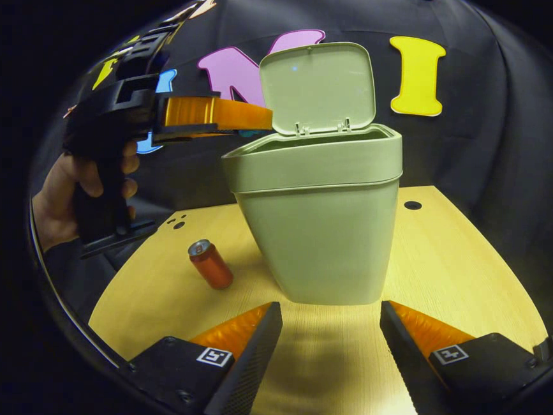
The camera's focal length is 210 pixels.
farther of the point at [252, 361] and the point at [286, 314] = point at [286, 314]
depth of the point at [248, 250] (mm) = 503
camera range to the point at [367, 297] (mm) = 257
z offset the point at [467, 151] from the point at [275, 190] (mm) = 196
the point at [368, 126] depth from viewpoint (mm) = 293
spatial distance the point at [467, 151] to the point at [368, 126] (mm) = 429
